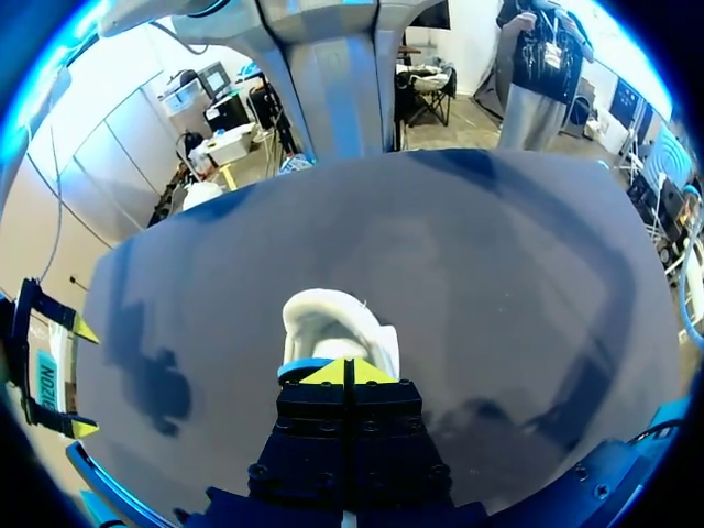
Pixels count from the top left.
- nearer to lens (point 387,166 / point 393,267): point 393,267
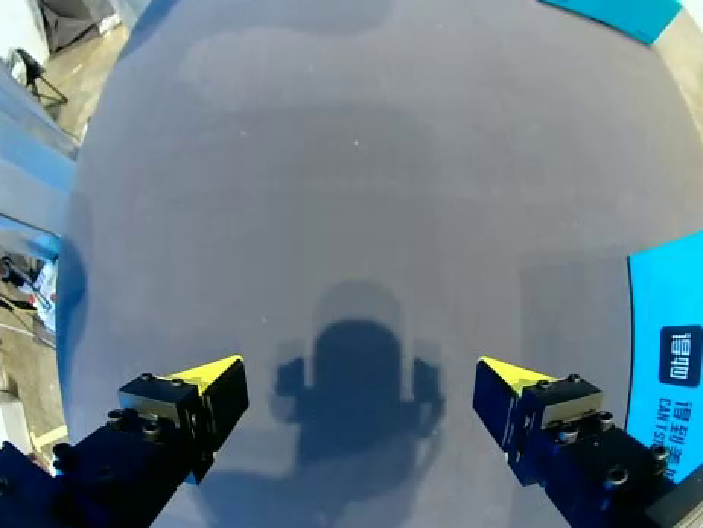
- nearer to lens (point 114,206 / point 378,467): point 378,467
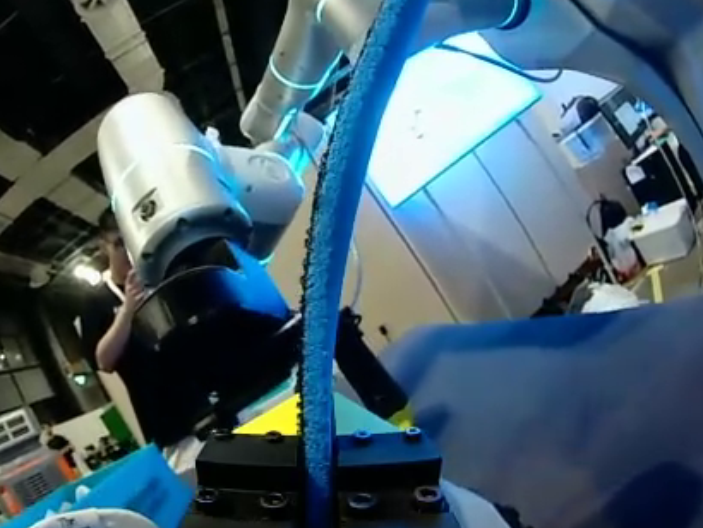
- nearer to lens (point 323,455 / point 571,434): point 323,455
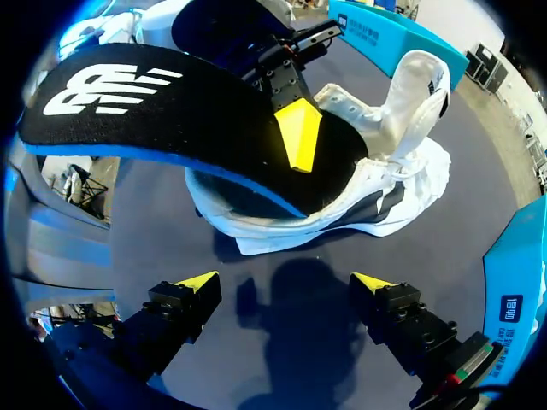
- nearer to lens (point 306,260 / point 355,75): point 306,260
